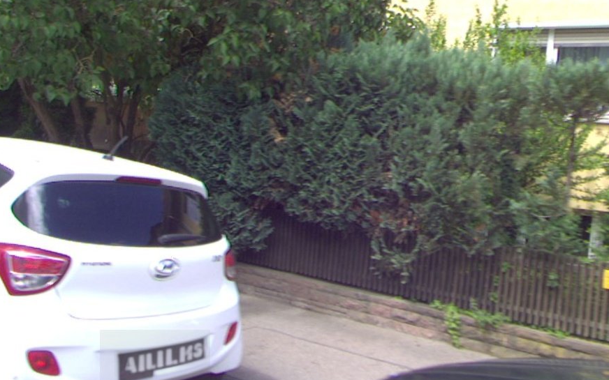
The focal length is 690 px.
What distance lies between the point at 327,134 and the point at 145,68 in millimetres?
2945

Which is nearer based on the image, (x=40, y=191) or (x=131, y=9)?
(x=40, y=191)

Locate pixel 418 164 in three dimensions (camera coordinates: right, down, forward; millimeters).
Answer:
(1001, -211, 5937)

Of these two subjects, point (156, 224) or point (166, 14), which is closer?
point (156, 224)

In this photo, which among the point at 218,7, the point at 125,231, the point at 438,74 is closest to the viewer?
the point at 125,231

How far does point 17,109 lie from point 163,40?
20.6 feet

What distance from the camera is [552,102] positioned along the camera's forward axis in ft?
17.4

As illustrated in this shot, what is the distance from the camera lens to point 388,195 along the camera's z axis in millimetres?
6210

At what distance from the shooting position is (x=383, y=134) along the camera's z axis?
20.4 ft

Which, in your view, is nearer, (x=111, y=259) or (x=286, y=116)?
(x=111, y=259)

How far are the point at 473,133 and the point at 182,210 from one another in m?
2.48

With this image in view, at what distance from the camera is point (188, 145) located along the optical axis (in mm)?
7320

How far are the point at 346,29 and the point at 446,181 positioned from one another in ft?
7.77

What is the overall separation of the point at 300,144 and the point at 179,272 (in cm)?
290

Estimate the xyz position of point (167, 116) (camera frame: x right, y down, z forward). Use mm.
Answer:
(-1384, -730, 7349)

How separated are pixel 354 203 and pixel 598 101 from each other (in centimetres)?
235

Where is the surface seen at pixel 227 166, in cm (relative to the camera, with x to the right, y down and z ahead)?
(-77, -23, 720)

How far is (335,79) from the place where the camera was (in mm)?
6494

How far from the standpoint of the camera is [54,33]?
5663 millimetres

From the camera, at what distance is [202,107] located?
282 inches

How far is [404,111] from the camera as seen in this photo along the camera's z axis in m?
6.09

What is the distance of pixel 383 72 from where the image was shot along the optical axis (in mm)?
6096

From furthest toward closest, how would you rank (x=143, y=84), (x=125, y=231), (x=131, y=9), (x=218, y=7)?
(x=143, y=84), (x=218, y=7), (x=131, y=9), (x=125, y=231)
